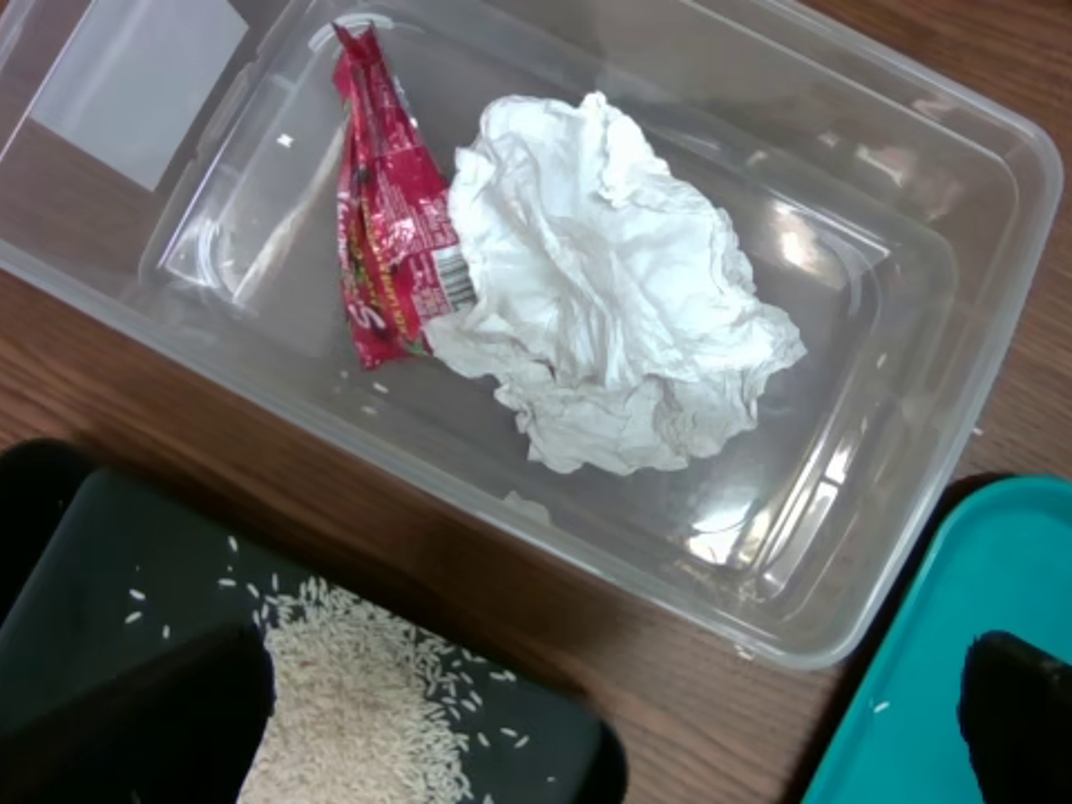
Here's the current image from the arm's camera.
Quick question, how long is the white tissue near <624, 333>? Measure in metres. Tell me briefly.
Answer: Maybe 0.164 metres.
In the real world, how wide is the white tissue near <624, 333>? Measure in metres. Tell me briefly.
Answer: About 0.114 metres across.
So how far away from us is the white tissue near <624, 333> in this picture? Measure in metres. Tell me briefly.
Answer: It's about 0.288 metres away.
